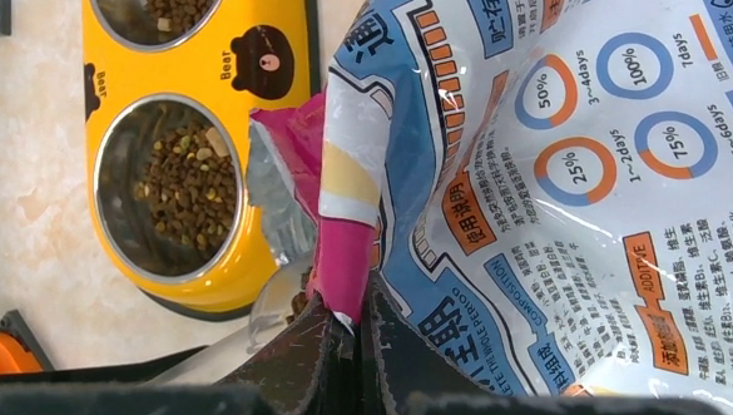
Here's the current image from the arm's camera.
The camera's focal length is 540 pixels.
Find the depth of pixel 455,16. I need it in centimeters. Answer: About 14.6 cm
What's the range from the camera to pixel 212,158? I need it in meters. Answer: About 0.413 m
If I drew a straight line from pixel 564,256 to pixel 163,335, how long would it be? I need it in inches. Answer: About 14.5 in
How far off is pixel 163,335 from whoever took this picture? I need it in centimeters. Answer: About 46.3 cm
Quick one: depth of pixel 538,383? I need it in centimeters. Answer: About 19.6 cm
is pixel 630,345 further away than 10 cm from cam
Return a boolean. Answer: True
